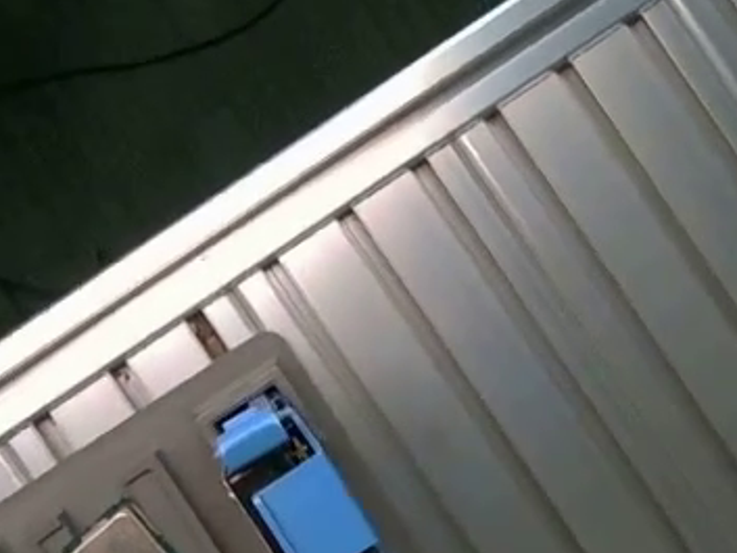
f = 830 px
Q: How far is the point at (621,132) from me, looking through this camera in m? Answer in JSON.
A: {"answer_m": 0.389}
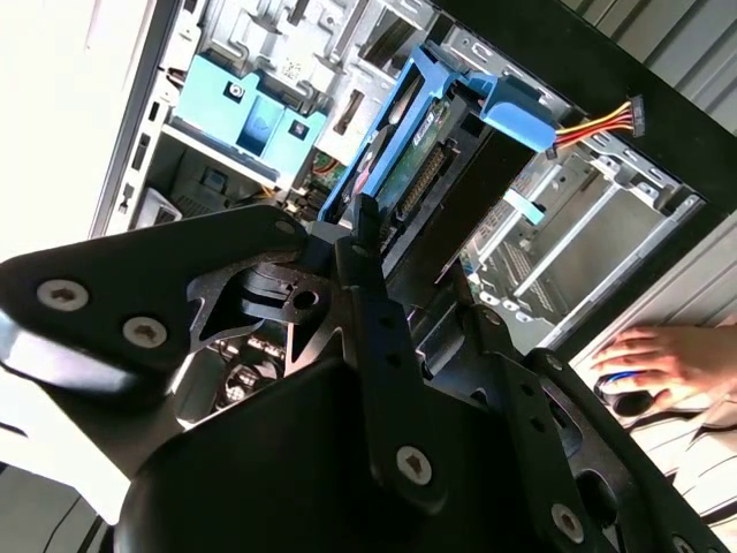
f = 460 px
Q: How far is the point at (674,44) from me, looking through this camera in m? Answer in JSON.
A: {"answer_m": 0.396}
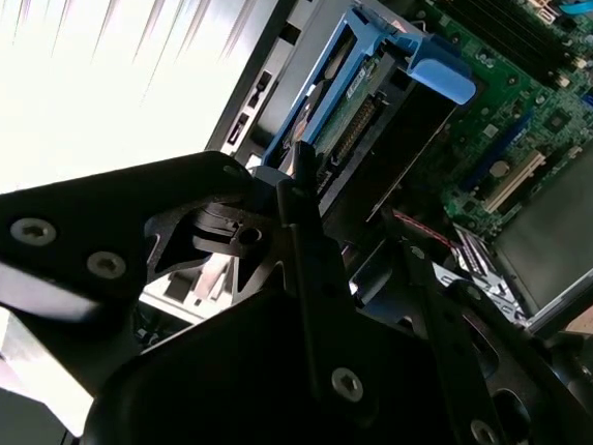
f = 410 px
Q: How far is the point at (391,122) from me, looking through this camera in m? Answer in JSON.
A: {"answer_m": 0.127}
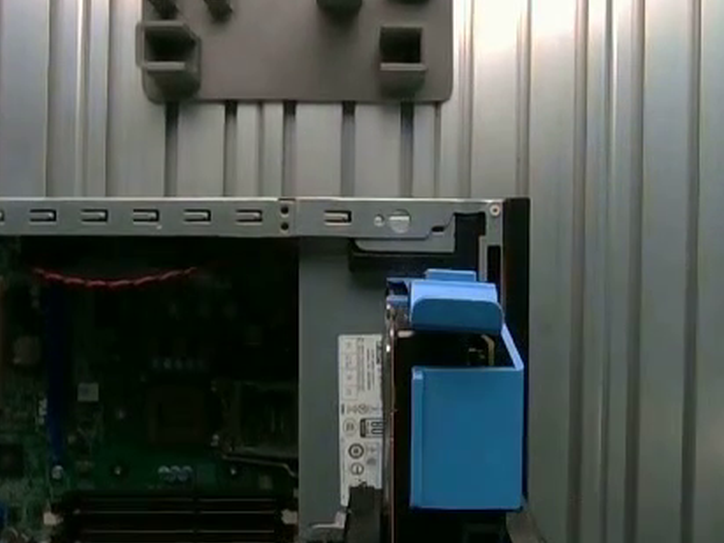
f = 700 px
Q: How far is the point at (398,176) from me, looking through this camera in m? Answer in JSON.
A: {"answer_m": 0.472}
